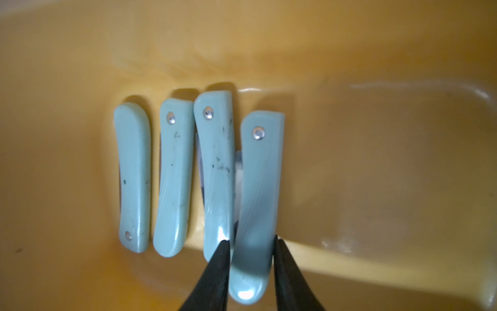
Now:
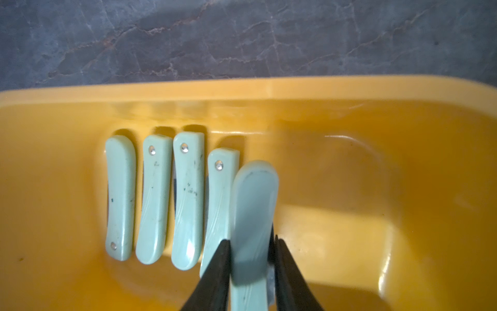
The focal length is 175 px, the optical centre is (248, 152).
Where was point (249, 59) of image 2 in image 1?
out of view
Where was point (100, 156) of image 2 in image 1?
[108, 129]
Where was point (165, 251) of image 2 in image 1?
[188, 242]
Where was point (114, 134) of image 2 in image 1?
[124, 102]
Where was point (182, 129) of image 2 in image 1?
[208, 89]
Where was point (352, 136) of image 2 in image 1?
[455, 83]
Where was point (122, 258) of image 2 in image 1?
[138, 250]
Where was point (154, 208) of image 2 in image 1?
[175, 191]
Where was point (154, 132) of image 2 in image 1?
[172, 95]
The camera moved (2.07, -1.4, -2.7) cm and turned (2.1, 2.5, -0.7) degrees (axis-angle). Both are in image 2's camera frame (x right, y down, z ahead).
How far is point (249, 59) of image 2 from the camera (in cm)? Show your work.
In image 1: out of view, so can't triangulate
Depth by eye ~ 11.2 cm
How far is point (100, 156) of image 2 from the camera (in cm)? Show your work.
In image 1: (108, 129)
Lens distortion: small
Without the rotation = (108, 129) rotated by (-2.1, -2.5, 0.7) degrees = (96, 133)
Parallax in y = 133 - 156 = -23 px
Pixels from centre = 133 - 152 = -19 px
Depth = (focal length * move down - pixels from centre * move ahead) / parallax = (175 * (-1.4) - (-19) * (-2.7)) / (-23) = (-245 - 51.3) / (-23) = -296.3 / (-23) = 12.9 cm
